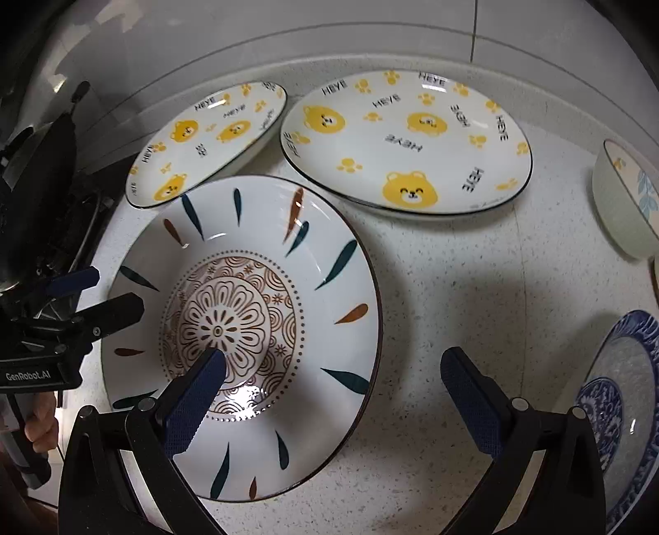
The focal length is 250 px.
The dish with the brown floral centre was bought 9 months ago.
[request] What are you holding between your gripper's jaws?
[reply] I'm not holding anything between the jaws.
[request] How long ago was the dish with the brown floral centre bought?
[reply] 9 months ago
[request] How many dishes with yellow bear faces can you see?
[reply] Two
[request] Estimate, in the real 3D scene, the distance from the point at (329, 282) to the mandala plate at pixel (241, 333). Round it.
[reply] 6 cm
[request] what is distance of the point at (172, 181) to the camera
Round it.
[reply] 22 cm
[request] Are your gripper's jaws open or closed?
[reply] Open
[request] Depth to the point at (410, 403), please. Round it.
[reply] 11 cm
